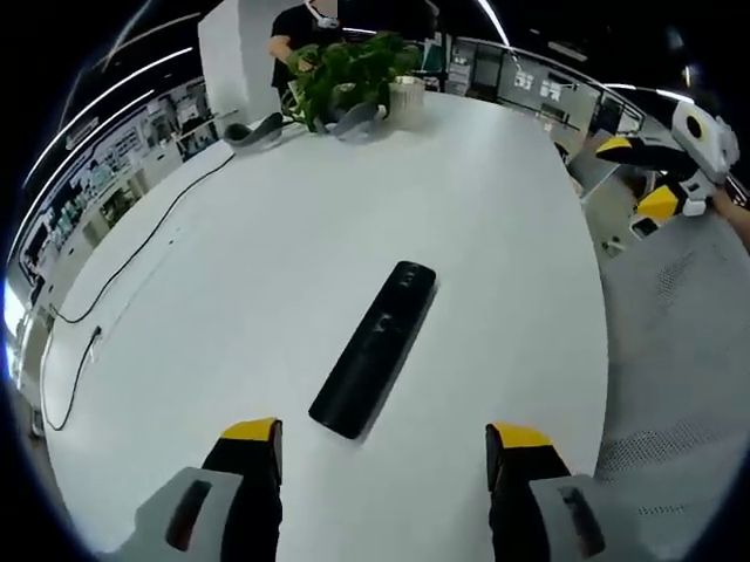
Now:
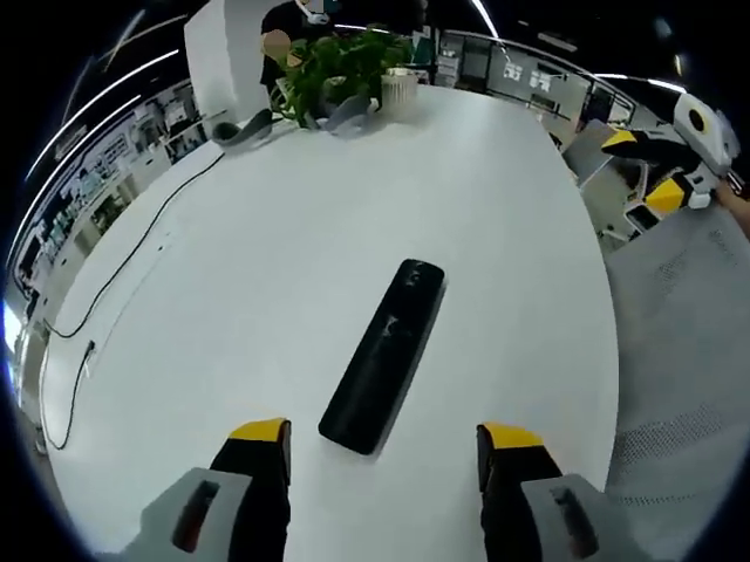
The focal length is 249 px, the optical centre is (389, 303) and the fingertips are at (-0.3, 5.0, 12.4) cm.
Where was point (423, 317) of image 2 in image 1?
[414, 315]
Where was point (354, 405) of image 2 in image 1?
[343, 395]
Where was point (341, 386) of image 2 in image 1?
[332, 377]
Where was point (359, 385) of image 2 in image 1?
[348, 377]
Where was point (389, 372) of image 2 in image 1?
[377, 365]
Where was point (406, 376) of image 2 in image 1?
[394, 369]
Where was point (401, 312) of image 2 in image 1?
[393, 309]
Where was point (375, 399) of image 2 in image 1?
[363, 389]
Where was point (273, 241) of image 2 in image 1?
[279, 241]
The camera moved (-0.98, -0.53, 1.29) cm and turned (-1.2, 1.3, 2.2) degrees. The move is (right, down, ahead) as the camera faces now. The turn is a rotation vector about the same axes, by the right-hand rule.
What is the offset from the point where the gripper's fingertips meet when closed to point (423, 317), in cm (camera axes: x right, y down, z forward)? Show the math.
Same point in image 1: (414, 315)
Lens distortion: too large to triangulate
Depth by eye ≈ 17.8 cm
Right of the camera = (x − centre x) × depth / focal length = (423 − 389) × 17.8 / 249 = 2.4 cm
Down from the camera = (y − centre y) × depth / focal length = (317 − 303) × 17.8 / 249 = 1.0 cm
Offset = (right, down, depth) − fingertips = (2.4, 1.0, 17.8) − (-0.3, 5.0, 12.4) = (2.7, -4.0, 5.4) cm
Between the fingers? no
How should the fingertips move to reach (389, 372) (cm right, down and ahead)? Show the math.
Same point in image 1: (377, 365)
Lens distortion: small
With the camera's turn undone = (377, 365) rotated by (1.2, -1.3, -2.2) degrees = (374, 360)
Shift in x = 374 − 389 = -15 px
Pixels from centre = 374 − 389 = -15 px
Depth = (focal length × move right − pixels from centre × move ahead) / shift = (249 × (-0.98) − (-15) × 1.29) / (-15) = (-244.02 − (-19.35)) / (-15) = -224.67 / (-15) = 15.0 cm
Right of the camera = (x − centre x) × depth / focal length = (389 − 389) × 15.0 / 249 = 0.0 cm
Down from the camera = (y − centre y) × depth / focal length = (372 − 303) × 15.0 / 249 = 4.2 cm
Offset = (right, down, depth) − fingertips = (0.0, 4.2, 15.0) − (-0.3, 5.0, 12.4) = (0.3, -0.8, 2.6) cm
Between the fingers? no
